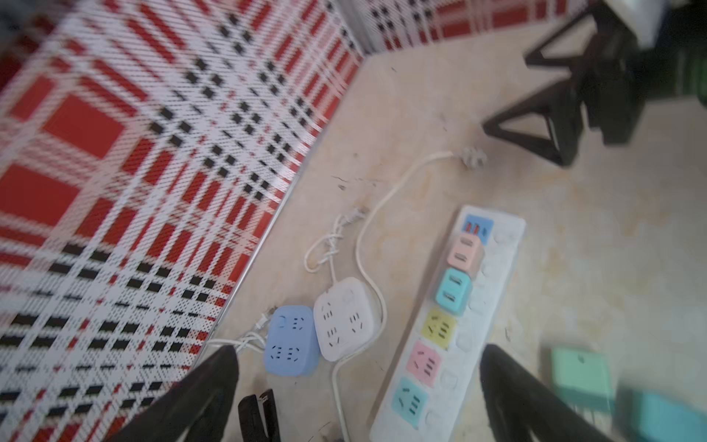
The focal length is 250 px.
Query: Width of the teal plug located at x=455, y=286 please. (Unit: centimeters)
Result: 3.2 centimeters.
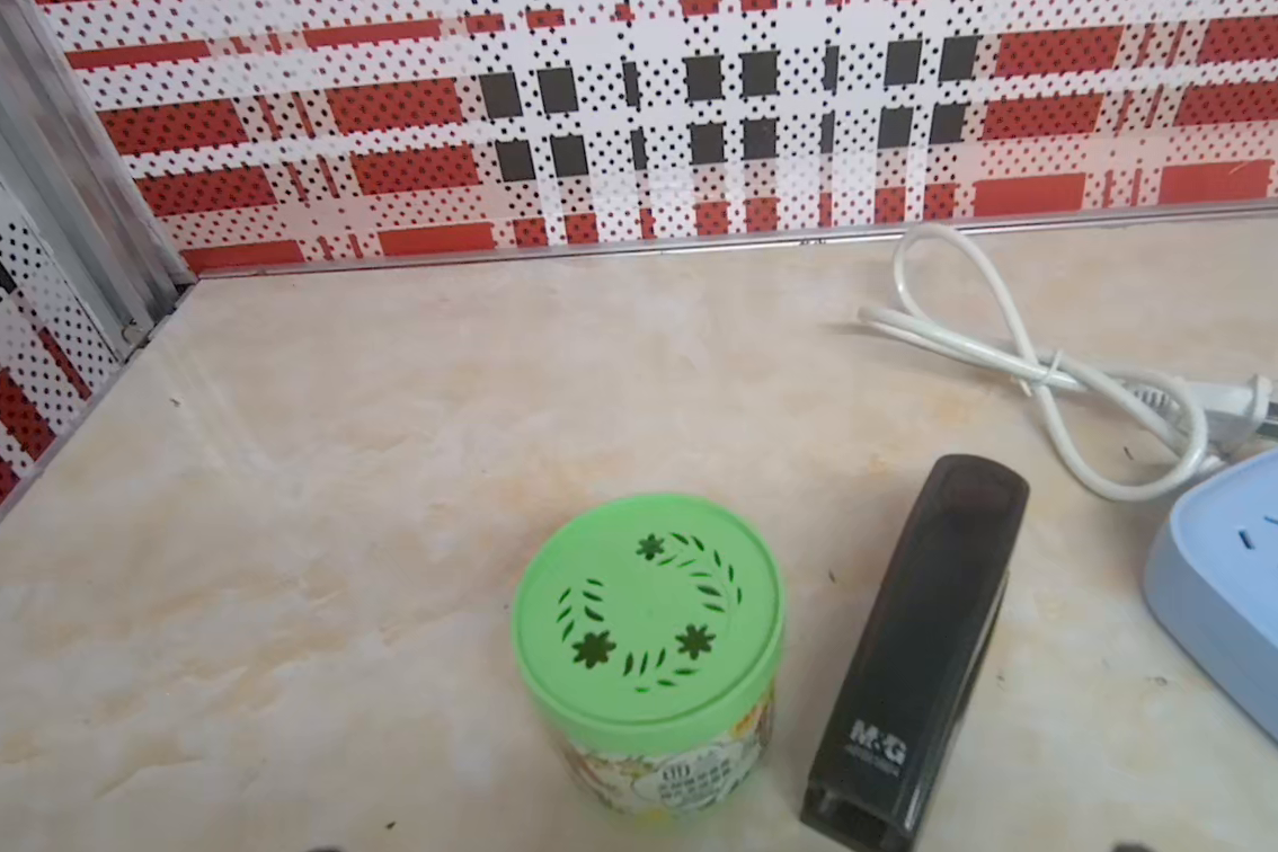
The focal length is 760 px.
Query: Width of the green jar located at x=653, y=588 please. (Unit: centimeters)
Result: 6.3 centimeters.
